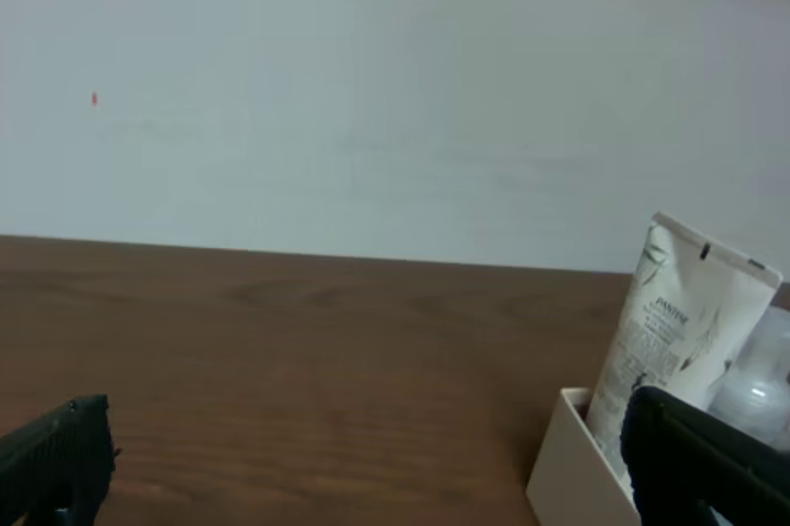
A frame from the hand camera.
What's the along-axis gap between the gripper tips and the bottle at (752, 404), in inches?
Around 5.9 inches to go.
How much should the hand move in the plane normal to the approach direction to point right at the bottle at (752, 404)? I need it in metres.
Move the gripper 0.217 metres to the right and 0.142 metres down.
